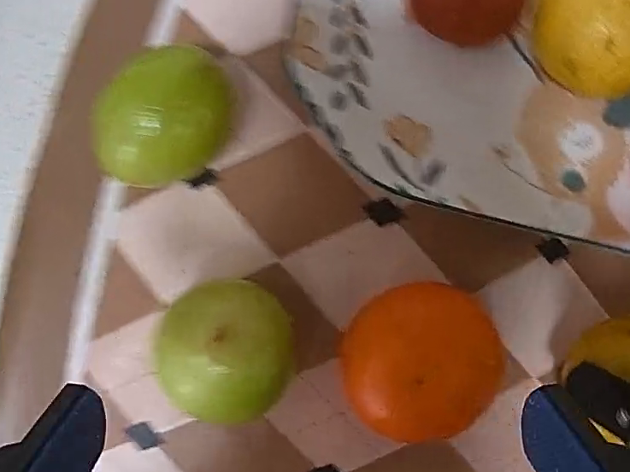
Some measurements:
### In a Cartesian frame with y pointing up over the image, would subtracting the y of the yellow fruit at <594, 36> from the y of the orange at <423, 356> give a negative or positive number?
Negative

### Sweeping a vertical line from the image's left edge toward its right, would it reach the yellow fruit at <594, 36> before the orange at <423, 356>?
No

### Looking from the camera, where would a wedge on the yellow fruit at <594, 36> stop it from drifting sideways into the orange at <423, 356>, right or left?
Left

### If every pixel's y were replaced by height minus y, which side would the plate at <442, 125> land on, right or left?
Right

